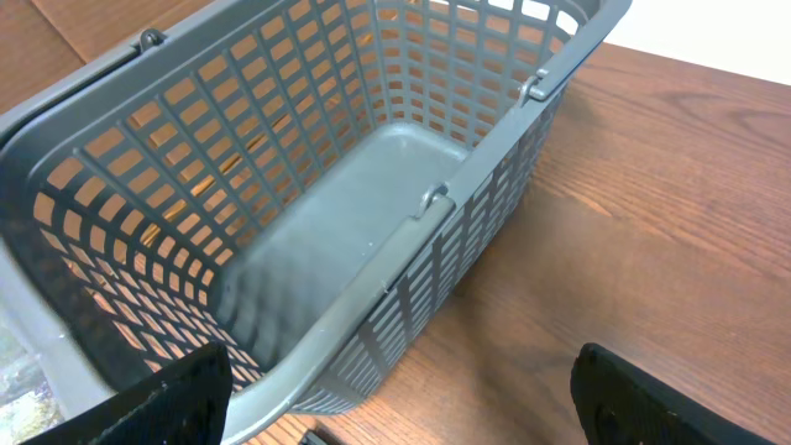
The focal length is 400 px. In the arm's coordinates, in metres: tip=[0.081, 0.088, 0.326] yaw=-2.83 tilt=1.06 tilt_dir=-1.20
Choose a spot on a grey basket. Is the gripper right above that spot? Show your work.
Grey basket: at (270, 168)
Spot straight below the gripper: below the picture
Offset right in the picture ≈ -0.172 m
Offset up in the picture ≈ 0.285 m
Picture right, in the arm's axes = (cos(yaw), sin(yaw)) = (cos(-2.83), sin(-2.83)) = (-0.952, -0.307)
Picture up, in the arm's axes = (-sin(yaw), cos(yaw)) = (0.307, -0.952)
Move = offset right * picture right + offset up * picture up = -0.172 * (-0.952, -0.307) + 0.285 * (0.307, -0.952) = (0.251, -0.219) m
New position = tip + move = (0.081, 0.088) + (0.251, -0.219) = (0.332, -0.131) m
Distance to move = sqrt(0.251^2 + (-0.219)^2) = 0.333 m
Lined up (within 0.02 m)? 0.333 >= 0.02, so no
